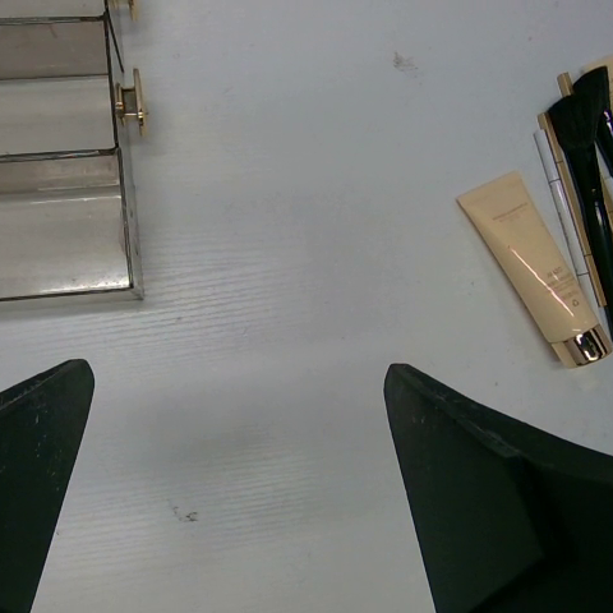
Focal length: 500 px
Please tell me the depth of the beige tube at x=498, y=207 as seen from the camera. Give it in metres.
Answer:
0.357 metres.
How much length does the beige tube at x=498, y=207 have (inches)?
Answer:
5.6 inches.
